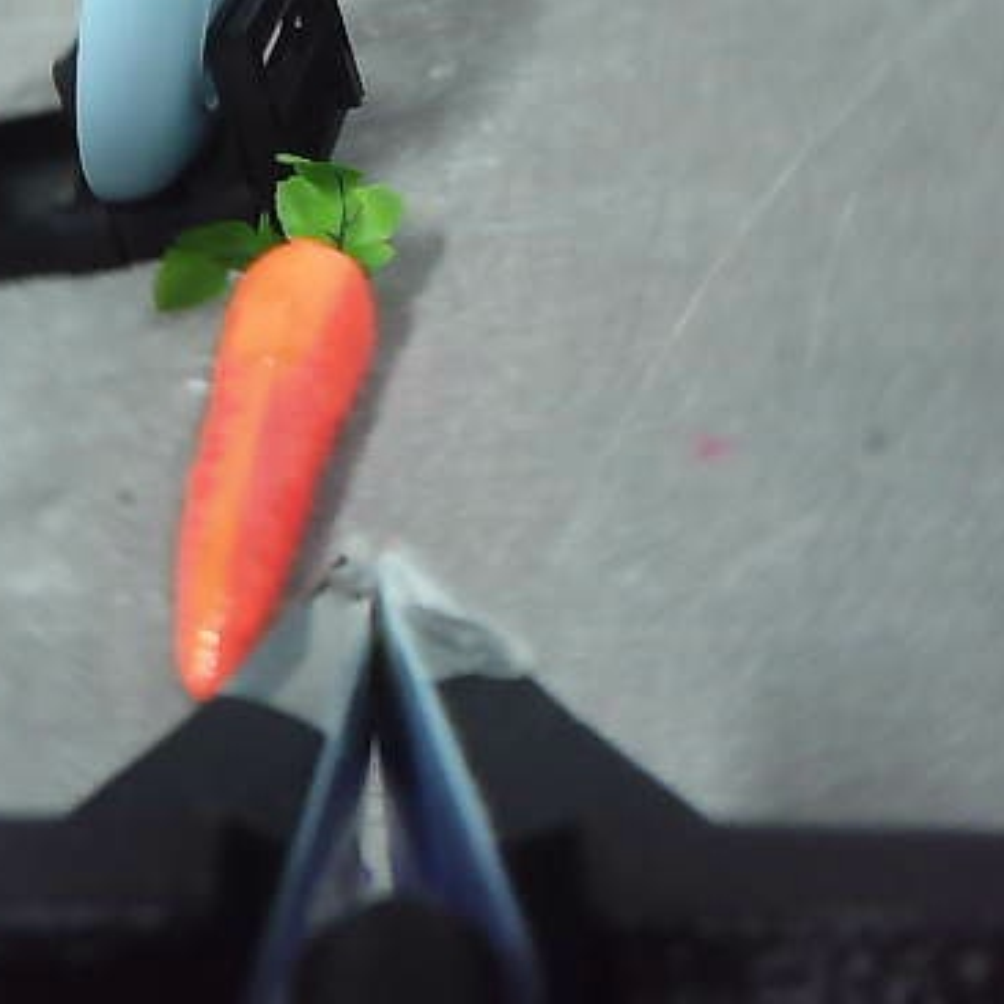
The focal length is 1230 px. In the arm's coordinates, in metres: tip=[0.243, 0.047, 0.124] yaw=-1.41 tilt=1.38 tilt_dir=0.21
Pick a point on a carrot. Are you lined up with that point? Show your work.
Carrot: pixel (297, 325)
Spot straight below the gripper: below the image
Offset right in the image ≈ -0.041 m
Offset up in the image ≈ 0.185 m
Image right, in the arm's axes = (cos(yaw), sin(yaw)) = (cos(-1.41), sin(-1.41)) = (0.160, -0.987)
Image up, in the arm's axes = (-sin(yaw), cos(yaw)) = (0.987, 0.160)
Move = offset right * image right + offset up * image up = -0.041 * (0.160, -0.987) + 0.185 * (0.987, 0.160) = (0.176, 0.070) m
New position = tip + move = (0.243, 0.047) + (0.176, 0.070) = (0.419, 0.117) m
Length of the move = sqrt(0.176^2 + 0.070^2) = 0.189 m
Lined up (within 0.02 m)? 0.189 >= 0.02, so no
